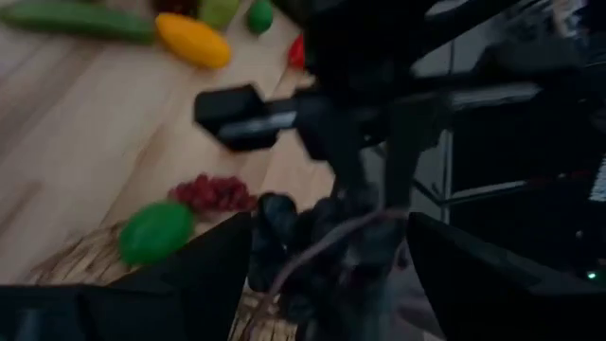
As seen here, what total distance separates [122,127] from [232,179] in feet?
0.532

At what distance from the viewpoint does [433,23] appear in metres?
0.605

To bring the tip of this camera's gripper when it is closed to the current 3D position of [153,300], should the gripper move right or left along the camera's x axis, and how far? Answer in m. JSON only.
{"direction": "left", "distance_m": 0.035}

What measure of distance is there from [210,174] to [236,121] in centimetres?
33.2

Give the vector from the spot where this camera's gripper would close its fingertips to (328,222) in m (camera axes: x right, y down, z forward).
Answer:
(0.001, 0.004, 0.035)

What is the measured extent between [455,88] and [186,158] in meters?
0.394

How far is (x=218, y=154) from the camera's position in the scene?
0.492 meters

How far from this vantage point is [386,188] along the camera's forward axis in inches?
5.80

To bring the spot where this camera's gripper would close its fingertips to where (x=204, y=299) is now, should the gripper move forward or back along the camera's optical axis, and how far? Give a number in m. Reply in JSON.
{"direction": "back", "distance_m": 0.042}

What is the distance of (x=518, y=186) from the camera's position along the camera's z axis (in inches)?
85.77

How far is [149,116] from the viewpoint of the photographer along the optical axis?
437mm

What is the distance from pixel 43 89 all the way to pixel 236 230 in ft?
1.388

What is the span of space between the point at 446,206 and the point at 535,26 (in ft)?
12.219

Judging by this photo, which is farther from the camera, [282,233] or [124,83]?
[124,83]

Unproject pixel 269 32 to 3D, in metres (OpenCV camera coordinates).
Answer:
(-0.073, -0.286, 0.622)

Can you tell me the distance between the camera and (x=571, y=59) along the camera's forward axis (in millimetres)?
135

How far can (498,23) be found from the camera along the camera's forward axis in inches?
182.67

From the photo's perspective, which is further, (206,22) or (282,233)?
(206,22)

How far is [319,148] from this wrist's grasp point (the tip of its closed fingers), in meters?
0.060

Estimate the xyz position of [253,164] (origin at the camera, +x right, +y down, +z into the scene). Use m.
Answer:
(-0.089, -0.015, 0.529)

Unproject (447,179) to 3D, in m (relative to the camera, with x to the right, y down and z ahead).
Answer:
(1.254, 0.055, 2.692)

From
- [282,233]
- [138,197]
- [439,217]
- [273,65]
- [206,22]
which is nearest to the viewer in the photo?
[282,233]

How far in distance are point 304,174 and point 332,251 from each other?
46.1cm

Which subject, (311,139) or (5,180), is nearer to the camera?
(311,139)

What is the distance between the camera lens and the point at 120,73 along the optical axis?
0.424 metres

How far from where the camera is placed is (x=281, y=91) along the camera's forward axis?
608 mm

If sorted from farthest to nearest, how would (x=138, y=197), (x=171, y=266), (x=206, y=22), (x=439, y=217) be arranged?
(x=439, y=217)
(x=206, y=22)
(x=138, y=197)
(x=171, y=266)
